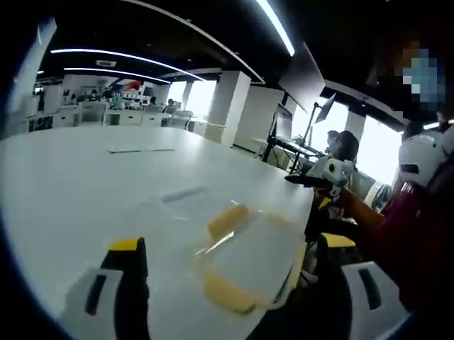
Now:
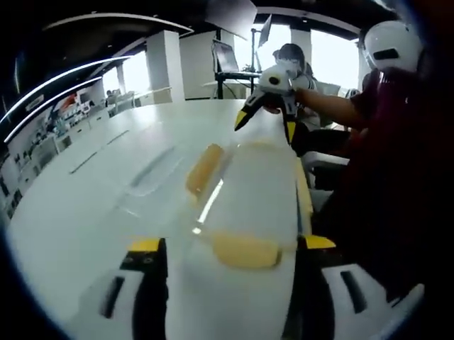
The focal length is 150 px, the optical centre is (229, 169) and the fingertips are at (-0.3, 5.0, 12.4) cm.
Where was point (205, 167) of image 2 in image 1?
[226, 219]
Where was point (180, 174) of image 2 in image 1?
[204, 215]
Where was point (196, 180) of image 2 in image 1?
[216, 226]
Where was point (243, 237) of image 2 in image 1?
[232, 283]
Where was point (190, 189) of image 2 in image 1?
[210, 231]
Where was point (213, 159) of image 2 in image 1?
[236, 216]
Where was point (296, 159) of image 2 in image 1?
[303, 244]
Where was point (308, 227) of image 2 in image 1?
[285, 297]
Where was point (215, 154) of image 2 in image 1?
[239, 212]
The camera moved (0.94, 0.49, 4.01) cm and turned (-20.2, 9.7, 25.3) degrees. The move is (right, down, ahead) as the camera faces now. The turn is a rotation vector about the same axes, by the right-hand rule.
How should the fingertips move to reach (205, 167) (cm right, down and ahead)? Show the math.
Same point in image 1: (226, 219)
Lens distortion: small
With the camera's turn undone = (226, 219) rotated by (20.2, -9.7, -25.3) degrees = (211, 168)
Disparity in x = 211 - 205 = 6 px, too small to triangulate
Depth ≈ 20.8 cm
Right of the camera = (x - centre x) · depth / focal length = (205 - 229) · 20.8 / 150 = -3.3 cm
Down from the camera = (y - centre y) · depth / focal length = (167 - 169) · 20.8 / 150 = -0.3 cm
From the fingertips = (right, down, depth) - fingertips = (-3.3, -0.3, 20.8) - (-0.3, 5.0, 12.4) = (-3.0, -5.3, 8.4) cm
Between the fingers? no
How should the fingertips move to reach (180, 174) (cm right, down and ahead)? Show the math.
Same point in image 1: (204, 215)
Lens distortion: too large to triangulate
Depth ≈ 24.2 cm
Right of the camera ≈ -8.2 cm
Down from the camera ≈ 0.9 cm
From the fingertips = (right, down, depth) - fingertips = (-8.2, 0.9, 24.2) - (-0.3, 5.0, 12.4) = (-7.9, -4.1, 11.8) cm
Between the fingers? no
